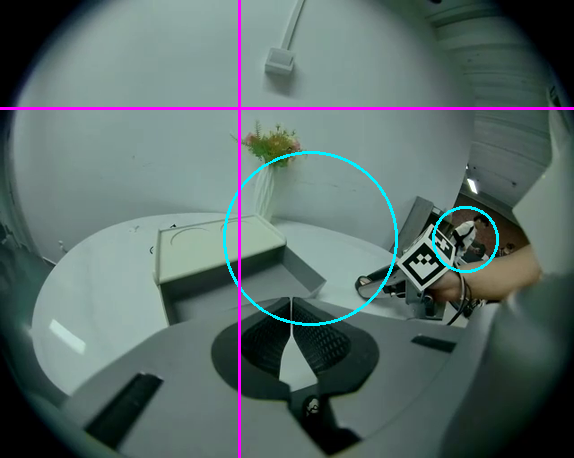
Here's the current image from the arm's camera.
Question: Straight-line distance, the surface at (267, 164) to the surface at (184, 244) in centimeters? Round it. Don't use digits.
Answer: Thirty centimetres

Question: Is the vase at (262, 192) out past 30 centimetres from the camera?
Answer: Yes

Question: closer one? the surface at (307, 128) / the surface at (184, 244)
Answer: The surface at (184, 244)

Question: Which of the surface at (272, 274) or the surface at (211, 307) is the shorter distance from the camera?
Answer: The surface at (211, 307)

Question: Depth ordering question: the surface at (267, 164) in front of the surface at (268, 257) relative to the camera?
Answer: No

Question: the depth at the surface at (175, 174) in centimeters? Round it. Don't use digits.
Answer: Thirty-eight centimetres

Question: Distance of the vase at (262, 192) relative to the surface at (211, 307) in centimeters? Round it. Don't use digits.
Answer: Thirty-three centimetres

